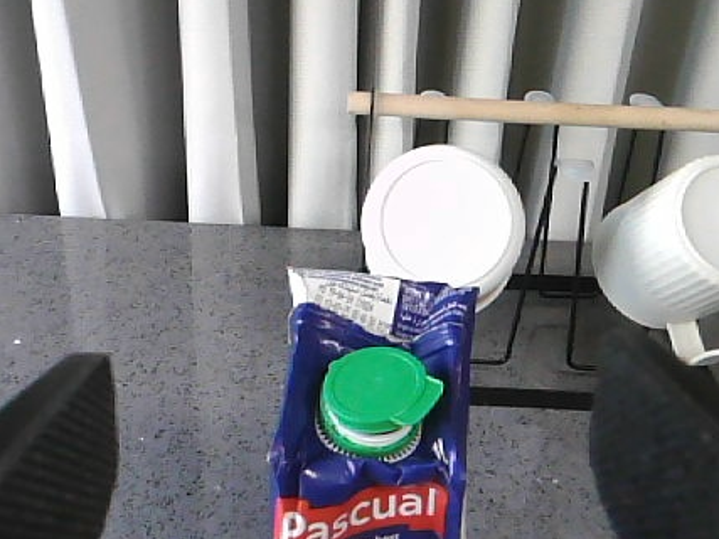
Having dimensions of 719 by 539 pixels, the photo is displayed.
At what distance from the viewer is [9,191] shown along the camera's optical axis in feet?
2.29

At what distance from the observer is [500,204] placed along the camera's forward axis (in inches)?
16.68

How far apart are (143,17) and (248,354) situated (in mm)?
268

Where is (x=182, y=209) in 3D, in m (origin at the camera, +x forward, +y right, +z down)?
(0.716, -0.153, -0.052)

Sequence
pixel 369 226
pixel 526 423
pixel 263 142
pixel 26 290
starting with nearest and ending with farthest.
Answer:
pixel 369 226
pixel 526 423
pixel 26 290
pixel 263 142

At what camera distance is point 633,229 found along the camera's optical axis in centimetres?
45.8

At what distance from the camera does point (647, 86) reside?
0.64 m

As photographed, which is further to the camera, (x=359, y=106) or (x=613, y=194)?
(x=613, y=194)

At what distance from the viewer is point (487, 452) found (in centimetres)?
48.8

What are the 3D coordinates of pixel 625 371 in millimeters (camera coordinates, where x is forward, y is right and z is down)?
(101, 32, 12)

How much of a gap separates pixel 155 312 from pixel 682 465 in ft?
1.74

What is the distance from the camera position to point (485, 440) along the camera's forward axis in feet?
1.62

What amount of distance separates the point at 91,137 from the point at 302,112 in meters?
0.16

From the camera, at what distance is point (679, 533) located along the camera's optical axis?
8.9 cm

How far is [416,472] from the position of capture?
23.9cm

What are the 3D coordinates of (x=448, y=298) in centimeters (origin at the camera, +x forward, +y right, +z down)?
(27.1, 2.9, 1.0)

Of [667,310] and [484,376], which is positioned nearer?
[667,310]

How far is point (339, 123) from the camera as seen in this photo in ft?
2.06

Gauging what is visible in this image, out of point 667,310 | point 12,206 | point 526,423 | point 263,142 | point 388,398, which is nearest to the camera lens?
point 388,398

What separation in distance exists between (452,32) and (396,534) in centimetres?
45.1

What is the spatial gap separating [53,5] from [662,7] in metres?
0.45

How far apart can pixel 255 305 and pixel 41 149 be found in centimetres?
25.1

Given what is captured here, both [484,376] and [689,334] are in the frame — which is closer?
[689,334]
